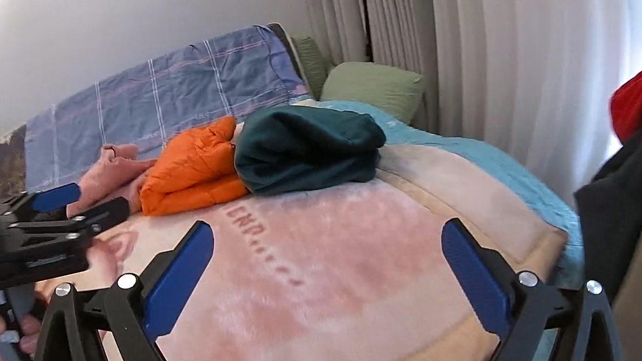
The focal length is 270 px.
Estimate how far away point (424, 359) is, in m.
0.151
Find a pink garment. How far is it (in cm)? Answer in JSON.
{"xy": [116, 174], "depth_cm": 44.8}
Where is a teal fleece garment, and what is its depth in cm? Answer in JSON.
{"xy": [297, 148], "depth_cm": 38.4}
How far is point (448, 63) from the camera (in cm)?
90.9
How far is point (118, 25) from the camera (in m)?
1.012
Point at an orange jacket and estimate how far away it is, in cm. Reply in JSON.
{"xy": [193, 174], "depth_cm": 41.2}
